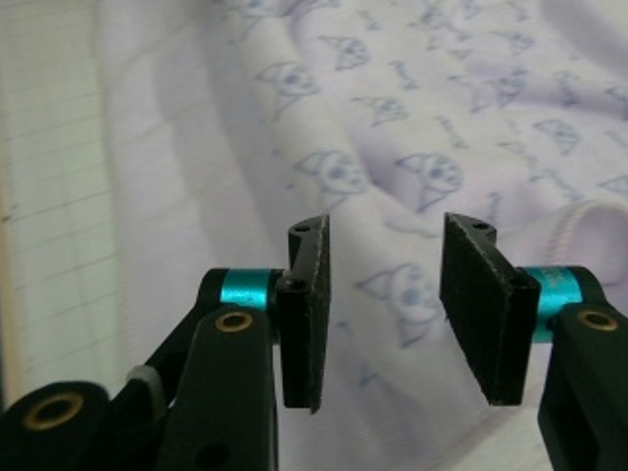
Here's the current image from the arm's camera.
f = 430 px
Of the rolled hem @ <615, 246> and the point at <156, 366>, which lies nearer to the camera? the point at <156, 366>
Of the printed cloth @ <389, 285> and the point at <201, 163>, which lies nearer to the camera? the printed cloth @ <389, 285>
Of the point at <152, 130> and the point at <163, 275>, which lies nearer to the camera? the point at <163, 275>
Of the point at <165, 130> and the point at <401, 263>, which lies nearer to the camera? the point at <401, 263>
